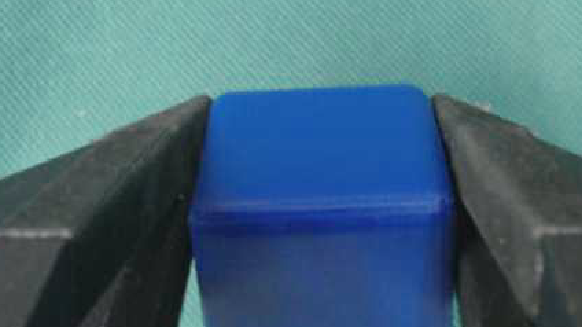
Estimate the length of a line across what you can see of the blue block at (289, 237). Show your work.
Actual span: about 3.6 cm
Edges: (193, 239), (452, 234)
Span in the image = sqrt((452 - 193)^2 + (239 - 234)^2) = 259 px
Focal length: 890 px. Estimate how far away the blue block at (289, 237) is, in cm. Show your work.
Distance = focal length * actual span / span in the image = 890 * 3.6 / 259 = 12.4 cm
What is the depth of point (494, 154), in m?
0.12
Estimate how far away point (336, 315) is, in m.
0.13
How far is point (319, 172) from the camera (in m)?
0.13
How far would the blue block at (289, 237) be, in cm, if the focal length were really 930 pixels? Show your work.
Distance = focal length * actual span / span in the image = 930 * 3.6 / 259 = 12.9 cm
